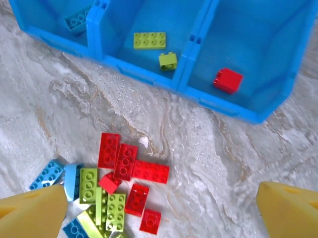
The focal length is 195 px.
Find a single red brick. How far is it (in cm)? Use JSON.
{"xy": [227, 80], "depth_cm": 35.2}
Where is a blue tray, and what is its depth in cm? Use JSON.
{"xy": [134, 70], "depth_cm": 33.5}
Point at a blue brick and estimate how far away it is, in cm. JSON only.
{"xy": [77, 20], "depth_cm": 38.9}
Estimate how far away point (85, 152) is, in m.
0.37
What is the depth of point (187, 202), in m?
0.36
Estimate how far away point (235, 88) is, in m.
0.35
